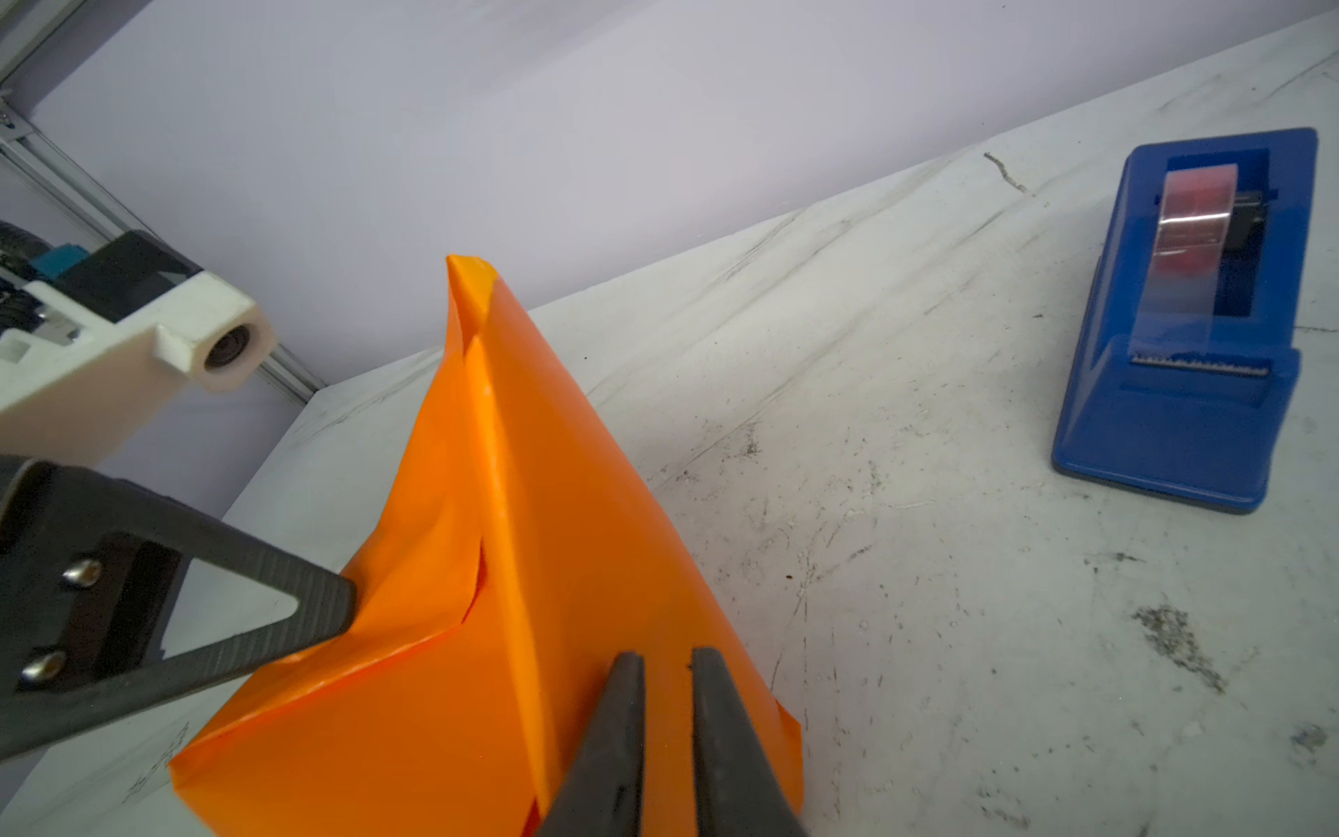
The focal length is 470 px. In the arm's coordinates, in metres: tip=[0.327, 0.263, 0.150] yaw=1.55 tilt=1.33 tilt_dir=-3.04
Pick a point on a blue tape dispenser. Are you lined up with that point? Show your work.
Blue tape dispenser: pixel (1188, 361)
Going straight down, the gripper lands at: (674, 688)
Offset right in the picture ~ 0.164 m
Offset up in the picture ~ 0.088 m
Picture right, in the arm's axes = (cos(yaw), sin(yaw)) = (cos(1.55), sin(1.55)) = (0.021, 1.000)
Picture up, in the arm's axes = (-sin(yaw), cos(yaw)) = (-1.000, 0.021)
Move = offset right * picture right + offset up * picture up = 0.164 * (0.021, 1.000) + 0.088 * (-1.000, 0.021) = (-0.085, 0.166) m
Goal = tip + move = (0.327, 0.263) + (-0.085, 0.166) = (0.242, 0.429) m
Length of the move = sqrt((-0.085)**2 + 0.166**2) = 0.186 m
Lined up (within 0.02 m)? 0.186 >= 0.02, so no
